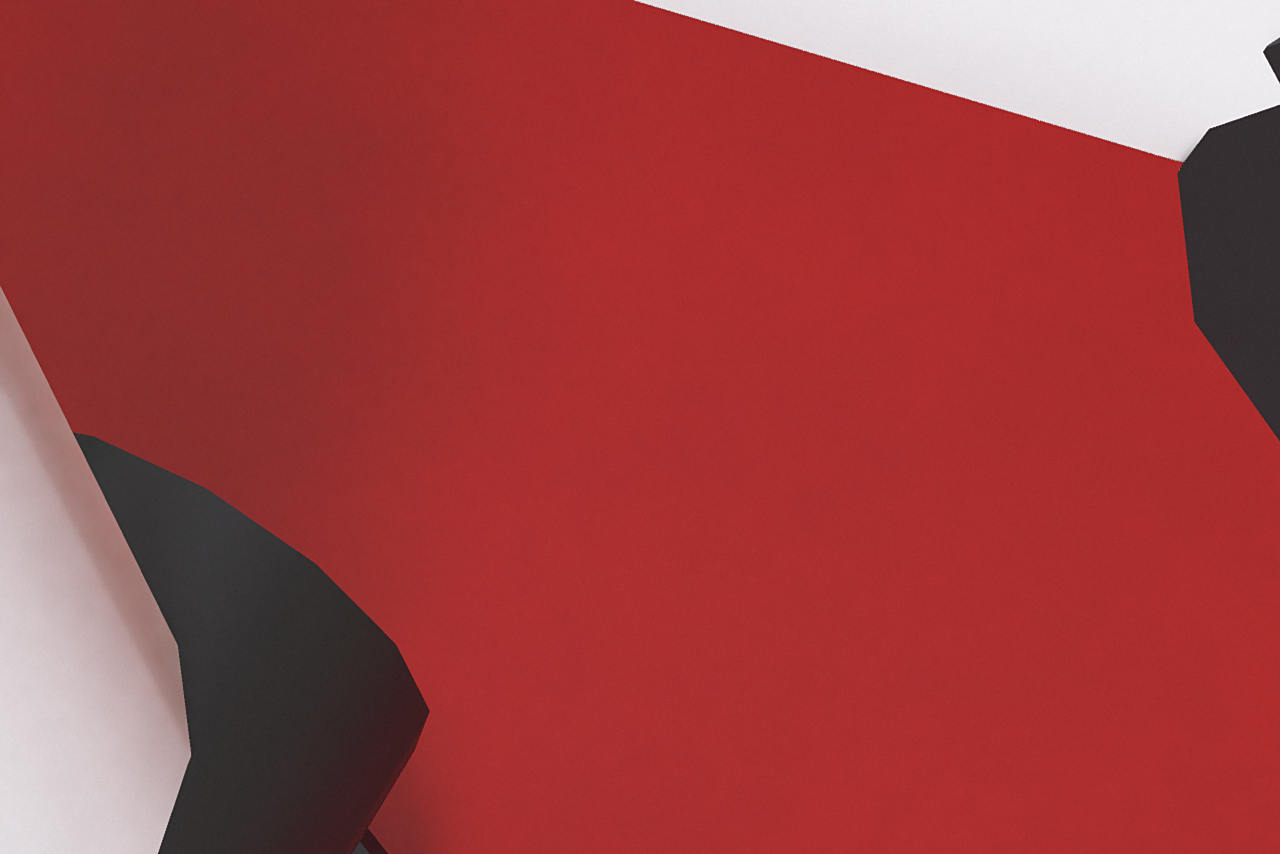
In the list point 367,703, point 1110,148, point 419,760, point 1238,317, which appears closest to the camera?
point 1238,317

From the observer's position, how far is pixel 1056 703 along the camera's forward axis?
0.745 meters

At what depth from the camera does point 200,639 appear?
559 millimetres

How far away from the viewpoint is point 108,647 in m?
0.511

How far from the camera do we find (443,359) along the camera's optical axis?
793 mm

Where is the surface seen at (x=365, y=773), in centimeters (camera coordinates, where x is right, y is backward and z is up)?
(-5.1, -58.7, -6.5)

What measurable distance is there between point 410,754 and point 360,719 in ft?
0.133

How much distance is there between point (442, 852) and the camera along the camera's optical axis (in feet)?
2.381

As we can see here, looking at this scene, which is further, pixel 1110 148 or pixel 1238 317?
pixel 1110 148

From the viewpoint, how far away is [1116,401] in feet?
2.581

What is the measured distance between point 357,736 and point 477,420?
212mm

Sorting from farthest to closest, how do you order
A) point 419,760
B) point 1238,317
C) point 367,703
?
point 419,760, point 367,703, point 1238,317

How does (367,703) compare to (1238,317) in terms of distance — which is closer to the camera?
(1238,317)

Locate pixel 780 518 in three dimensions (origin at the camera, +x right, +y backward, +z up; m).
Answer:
(0.034, -0.770, -0.022)

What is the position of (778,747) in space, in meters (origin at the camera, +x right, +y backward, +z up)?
(0.032, -0.739, -0.075)

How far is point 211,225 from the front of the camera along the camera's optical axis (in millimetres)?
814

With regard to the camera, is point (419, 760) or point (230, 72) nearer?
point (419, 760)

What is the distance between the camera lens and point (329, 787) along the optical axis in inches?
22.69

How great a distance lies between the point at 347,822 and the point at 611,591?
7.22 inches

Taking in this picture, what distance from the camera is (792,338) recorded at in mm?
796

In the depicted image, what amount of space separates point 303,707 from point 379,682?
1.9 cm

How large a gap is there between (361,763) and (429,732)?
15.7cm

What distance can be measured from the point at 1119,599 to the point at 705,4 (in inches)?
18.76
